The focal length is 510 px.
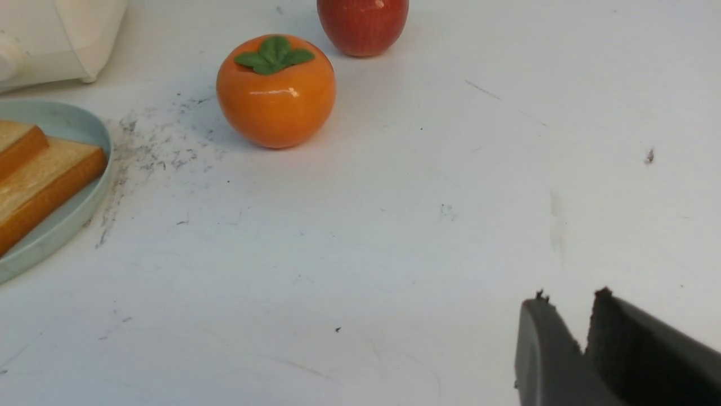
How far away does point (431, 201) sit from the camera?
0.325m

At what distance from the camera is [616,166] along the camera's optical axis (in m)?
0.346

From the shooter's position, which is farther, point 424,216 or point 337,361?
point 424,216

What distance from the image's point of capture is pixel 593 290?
0.271 m

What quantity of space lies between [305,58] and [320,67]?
0.011m

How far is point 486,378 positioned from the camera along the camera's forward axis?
0.234 metres

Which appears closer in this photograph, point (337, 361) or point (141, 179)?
point (337, 361)

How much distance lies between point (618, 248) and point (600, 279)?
28 mm

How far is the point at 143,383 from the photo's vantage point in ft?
0.777

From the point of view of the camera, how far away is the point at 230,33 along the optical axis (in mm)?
517

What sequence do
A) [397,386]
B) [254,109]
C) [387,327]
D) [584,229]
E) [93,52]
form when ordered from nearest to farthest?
[397,386] → [387,327] → [584,229] → [254,109] → [93,52]

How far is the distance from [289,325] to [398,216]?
0.098m

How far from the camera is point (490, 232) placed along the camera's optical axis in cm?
30.4

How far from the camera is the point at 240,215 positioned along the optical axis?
31.9cm

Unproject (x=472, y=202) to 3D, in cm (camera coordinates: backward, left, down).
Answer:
(-32.4, -6.4, -0.7)

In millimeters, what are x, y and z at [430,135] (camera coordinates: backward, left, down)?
(-380, -44, -57)

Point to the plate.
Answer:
(72,215)

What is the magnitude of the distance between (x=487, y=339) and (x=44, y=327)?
0.733 feet
